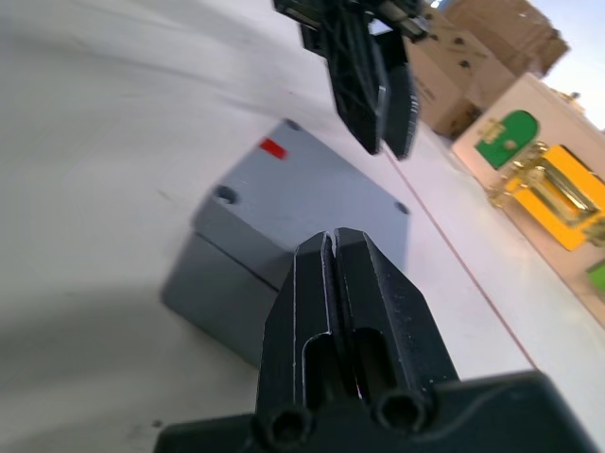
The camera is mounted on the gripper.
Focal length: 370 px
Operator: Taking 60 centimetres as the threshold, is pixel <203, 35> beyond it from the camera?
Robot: No
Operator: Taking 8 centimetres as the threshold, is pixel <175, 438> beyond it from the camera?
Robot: No
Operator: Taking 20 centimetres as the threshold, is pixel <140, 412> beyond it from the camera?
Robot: No
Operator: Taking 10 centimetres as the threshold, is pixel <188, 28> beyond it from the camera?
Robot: Yes
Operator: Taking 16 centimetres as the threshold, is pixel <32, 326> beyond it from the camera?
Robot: No
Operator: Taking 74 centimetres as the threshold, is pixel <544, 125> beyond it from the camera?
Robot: No
